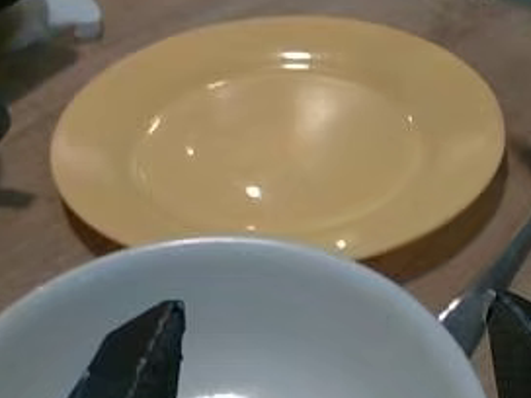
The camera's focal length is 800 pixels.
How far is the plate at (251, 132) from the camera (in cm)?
38.6
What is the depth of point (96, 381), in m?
0.085
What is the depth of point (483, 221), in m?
0.332
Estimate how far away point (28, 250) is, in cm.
34.8
